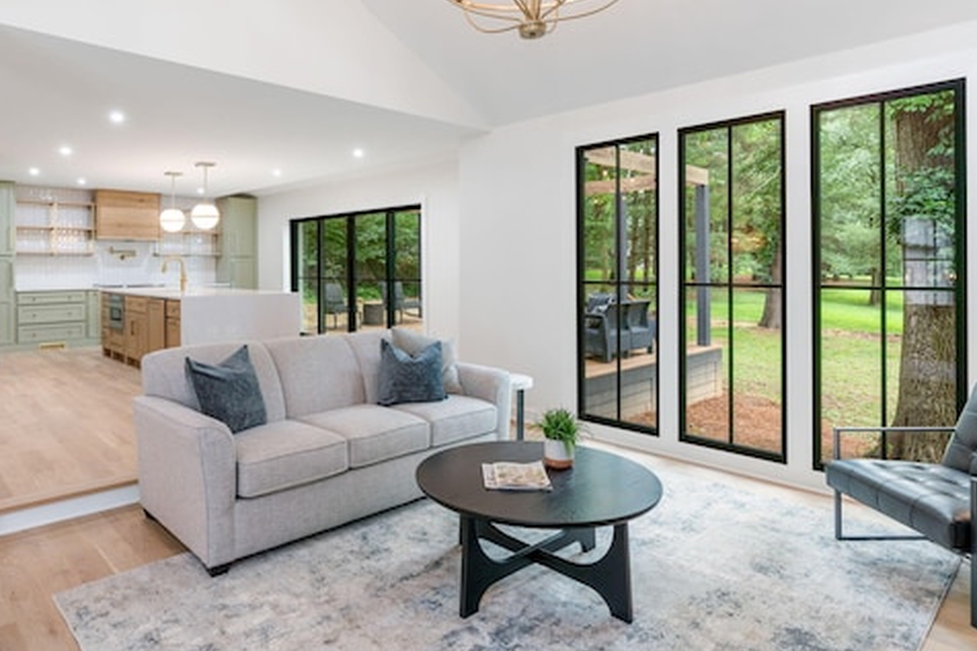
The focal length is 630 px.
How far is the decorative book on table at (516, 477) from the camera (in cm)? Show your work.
Endpoints: (482, 476), (549, 476)
Physical size ≈ 28.5 cm
Apparent size = 549 - 482 = 67 px
Distance from the camera = focal length * physical size / apparent size = 630 * 28.5 / 67 = 268.0 cm
